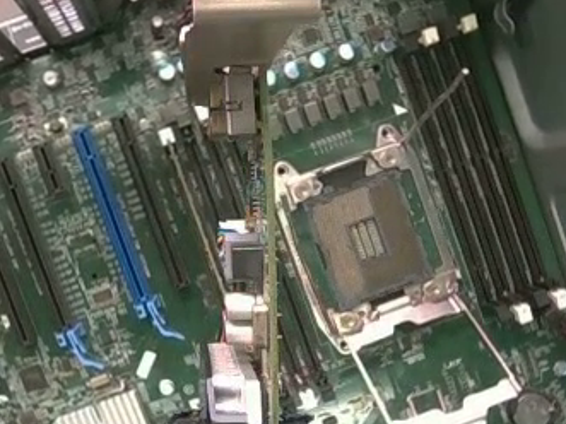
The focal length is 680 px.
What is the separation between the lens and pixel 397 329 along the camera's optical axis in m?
0.346

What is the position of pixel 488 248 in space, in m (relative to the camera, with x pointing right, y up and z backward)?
(0.103, -0.019, -0.356)

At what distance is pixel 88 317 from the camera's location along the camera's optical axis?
32.6cm

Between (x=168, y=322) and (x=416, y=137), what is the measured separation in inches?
6.12

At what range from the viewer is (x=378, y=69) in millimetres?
348

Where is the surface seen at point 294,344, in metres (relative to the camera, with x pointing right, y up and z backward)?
(0.006, -0.067, -0.340)

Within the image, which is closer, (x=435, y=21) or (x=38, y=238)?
(x=38, y=238)

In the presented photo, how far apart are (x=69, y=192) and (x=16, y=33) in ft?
0.262

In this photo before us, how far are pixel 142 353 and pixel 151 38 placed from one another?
157mm

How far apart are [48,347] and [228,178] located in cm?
12.3

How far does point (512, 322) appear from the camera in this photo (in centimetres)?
35.8

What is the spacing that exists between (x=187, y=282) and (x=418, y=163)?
0.131m

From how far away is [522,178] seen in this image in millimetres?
360

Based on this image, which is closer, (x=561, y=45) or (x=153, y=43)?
(x=561, y=45)

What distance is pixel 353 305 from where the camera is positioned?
34.4cm

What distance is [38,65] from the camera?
1.061ft

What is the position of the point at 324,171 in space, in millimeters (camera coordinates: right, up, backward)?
(20, 20, -342)

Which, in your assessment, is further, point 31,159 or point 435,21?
point 435,21

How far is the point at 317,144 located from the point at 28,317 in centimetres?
16.8

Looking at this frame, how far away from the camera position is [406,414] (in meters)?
0.351

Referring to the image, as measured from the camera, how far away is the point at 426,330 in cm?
35.4
